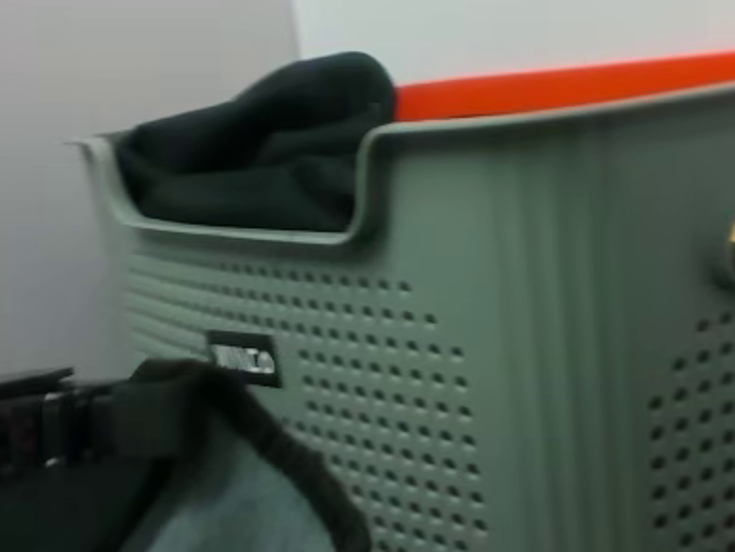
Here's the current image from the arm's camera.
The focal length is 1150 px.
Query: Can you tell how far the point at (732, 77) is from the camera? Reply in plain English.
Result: Relative to the camera, the point at (732, 77) sits at a depth of 51.7 centimetres.
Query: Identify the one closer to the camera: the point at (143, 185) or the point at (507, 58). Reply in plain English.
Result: When the point at (143, 185) and the point at (507, 58) are compared by distance to the camera, the closer is the point at (143, 185).
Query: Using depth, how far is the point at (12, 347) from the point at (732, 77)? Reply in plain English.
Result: The distance from the point at (12, 347) to the point at (732, 77) is 44.9 centimetres.
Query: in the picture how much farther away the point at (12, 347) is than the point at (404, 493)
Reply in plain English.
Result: Measured from the camera, the point at (12, 347) sits behind the point at (404, 493) by 32.4 centimetres.
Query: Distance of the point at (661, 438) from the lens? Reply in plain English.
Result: Measured from the camera, the point at (661, 438) is 34.8 centimetres away.
